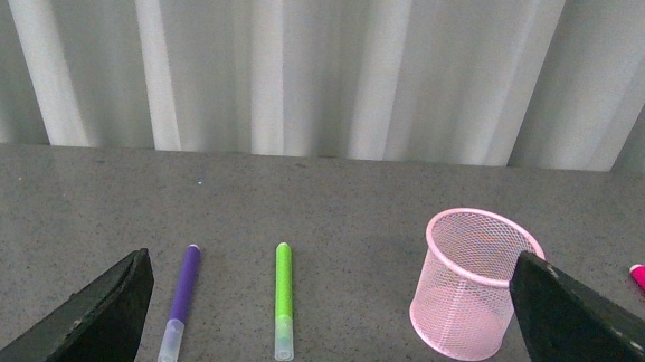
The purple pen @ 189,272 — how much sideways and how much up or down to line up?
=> left 4.1 in / down 9.1 in
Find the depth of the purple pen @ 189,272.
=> approximately 17.2 in
